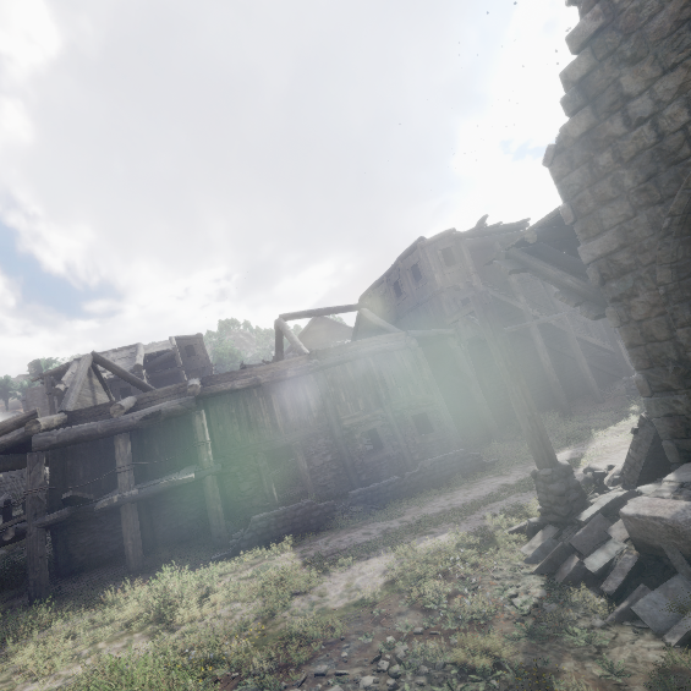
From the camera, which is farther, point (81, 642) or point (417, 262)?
point (417, 262)

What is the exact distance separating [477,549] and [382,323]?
525 inches

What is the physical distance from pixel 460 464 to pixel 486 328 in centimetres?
730

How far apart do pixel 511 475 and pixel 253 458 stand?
892 cm

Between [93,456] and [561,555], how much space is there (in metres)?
14.0

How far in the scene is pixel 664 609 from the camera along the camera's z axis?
4.54m

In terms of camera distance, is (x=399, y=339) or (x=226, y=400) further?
(x=399, y=339)

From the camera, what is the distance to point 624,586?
5.05m

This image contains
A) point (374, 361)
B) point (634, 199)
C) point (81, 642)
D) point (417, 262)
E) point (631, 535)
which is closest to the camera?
point (631, 535)

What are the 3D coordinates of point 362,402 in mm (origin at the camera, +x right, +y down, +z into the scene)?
(715, 2419, 16516)

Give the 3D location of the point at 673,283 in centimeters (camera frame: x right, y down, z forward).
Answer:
(515, -98, 622)

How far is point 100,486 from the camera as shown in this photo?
43.3 feet

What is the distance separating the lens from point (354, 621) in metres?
6.02

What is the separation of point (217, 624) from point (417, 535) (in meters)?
4.41

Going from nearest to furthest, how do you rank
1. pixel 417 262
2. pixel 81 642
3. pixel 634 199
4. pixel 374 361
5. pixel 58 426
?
pixel 634 199, pixel 81 642, pixel 58 426, pixel 374 361, pixel 417 262

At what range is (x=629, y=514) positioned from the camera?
5.32 metres

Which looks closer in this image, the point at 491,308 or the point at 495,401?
the point at 491,308

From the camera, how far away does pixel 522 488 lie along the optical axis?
1017cm

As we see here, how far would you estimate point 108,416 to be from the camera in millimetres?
13729

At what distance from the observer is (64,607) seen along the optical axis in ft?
30.7

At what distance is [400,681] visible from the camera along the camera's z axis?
178 inches

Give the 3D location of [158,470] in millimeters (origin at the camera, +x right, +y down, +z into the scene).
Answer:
(-6620, 4409, 13777)

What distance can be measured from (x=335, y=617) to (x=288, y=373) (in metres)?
10.6
